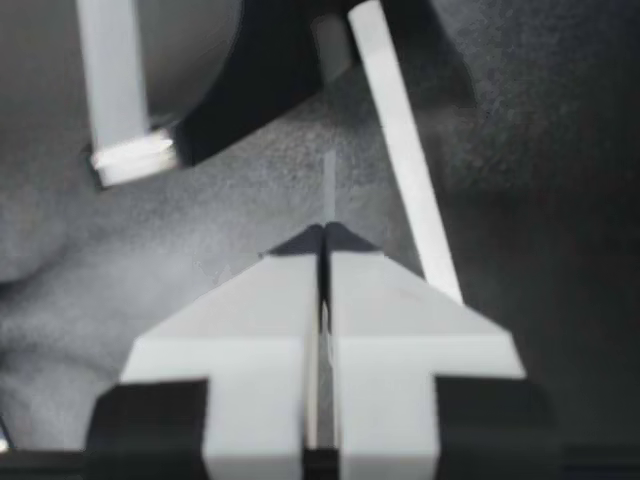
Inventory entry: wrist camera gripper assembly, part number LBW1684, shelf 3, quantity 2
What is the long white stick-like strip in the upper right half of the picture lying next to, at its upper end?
Its upper end is next to a black object.
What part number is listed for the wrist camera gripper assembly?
LBW1684
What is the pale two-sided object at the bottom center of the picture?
A robot gripper
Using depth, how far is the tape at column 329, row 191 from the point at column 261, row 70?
I get 6.1 cm.
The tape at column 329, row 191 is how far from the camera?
19.6 cm or so.
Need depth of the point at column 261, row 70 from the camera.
14.1 cm.
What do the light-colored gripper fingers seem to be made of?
They seem to be made of plastic.
